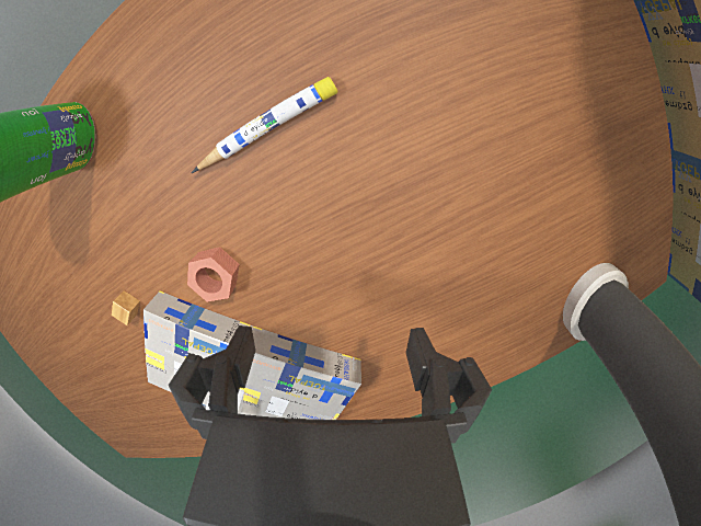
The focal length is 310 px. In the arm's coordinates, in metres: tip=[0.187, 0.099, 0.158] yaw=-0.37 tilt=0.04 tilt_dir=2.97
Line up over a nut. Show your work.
Nut: pixel (206, 282)
Where the gripper would land: (336, 257)
Offset right in the image ≈ -0.112 m
Offset up in the image ≈ -0.022 m
Image right, in the arm's axes = (cos(yaw), sin(yaw)) = (cos(-0.37), sin(-0.37)) = (0.932, -0.362)
Image up, in the arm's axes = (-sin(yaw), cos(yaw)) = (0.362, 0.932)
Move = offset right × image right + offset up × image up = -0.112 × (0.932, -0.362) + (-0.022) × (0.362, 0.932) = (-0.112, 0.020) m
Target = tip + move = (0.187, 0.099) + (-0.112, 0.020) = (0.075, 0.119) m
Length of the move = √((-0.112)² + 0.020²) = 0.114 m
Already lined up (within 0.02 m)? 0.114 ≥ 0.02, so no
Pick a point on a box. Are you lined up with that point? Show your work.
Box: pixel (275, 368)
Where the gripper would land: (336, 257)
Offset right in the image ≈ -0.051 m
Offset up in the image ≈ -0.094 m
Image right, in the arm's axes = (cos(yaw), sin(yaw)) = (cos(-0.37), sin(-0.37)) = (0.932, -0.362)
Image up, in the arm's axes = (-sin(yaw), cos(yaw)) = (0.362, 0.932)
Move = offset right × image right + offset up × image up = -0.051 × (0.932, -0.362) + (-0.094) × (0.362, 0.932) = (-0.082, -0.069) m
Target = tip + move = (0.187, 0.099) + (-0.082, -0.069) = (0.105, 0.030) m
Length of the move = √((-0.082)² + (-0.069)²) = 0.107 m
Lined up (within 0.02 m)? 0.107 ≥ 0.02, so no
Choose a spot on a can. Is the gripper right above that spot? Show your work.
Can: pixel (20, 151)
Where the gripper would land: (336, 257)
Offset right in the image ≈ -0.208 m
Offset up in the image ≈ 0.120 m
Image right, in the arm's axes = (cos(yaw), sin(yaw)) = (cos(-0.37), sin(-0.37)) = (0.932, -0.362)
Image up, in the arm's axes = (-sin(yaw), cos(yaw)) = (0.362, 0.932)
Move = offset right × image right + offset up × image up = -0.208 × (0.932, -0.362) + 0.120 × (0.362, 0.932) = (-0.150, 0.187) m
Target = tip + move = (0.187, 0.099) + (-0.150, 0.187) = (0.037, 0.286) m
Length of the move = √((-0.150)² + 0.187²) = 0.240 m
Lined up (within 0.02 m)? 0.240 ≥ 0.02, so no
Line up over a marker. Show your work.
Marker: pixel (269, 121)
Where the gripper would land: (336, 257)
Offset right in the image ≈ -0.045 m
Offset up in the image ≈ 0.107 m
Image right, in the arm's axes = (cos(yaw), sin(yaw)) = (cos(-0.37), sin(-0.37)) = (0.932, -0.362)
Image up, in the arm's axes = (-sin(yaw), cos(yaw)) = (0.362, 0.932)
Move = offset right × image right + offset up × image up = -0.045 × (0.932, -0.362) + 0.107 × (0.362, 0.932) = (-0.003, 0.116) m
Target = tip + move = (0.187, 0.099) + (-0.003, 0.116) = (0.184, 0.215) m
Length of the move = √((-0.003)² + 0.116²) = 0.116 m
Already lined up (within 0.02 m)? 0.116 ≥ 0.02, so no
